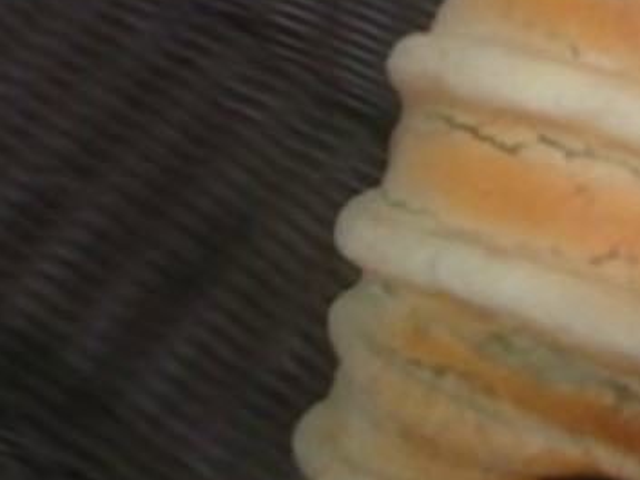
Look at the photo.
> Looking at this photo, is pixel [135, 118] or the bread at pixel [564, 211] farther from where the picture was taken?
Pixel [135, 118].
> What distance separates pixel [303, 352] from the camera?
30.1 cm.
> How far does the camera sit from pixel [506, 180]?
11.6 cm.
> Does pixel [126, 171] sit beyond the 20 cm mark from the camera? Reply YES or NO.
YES.
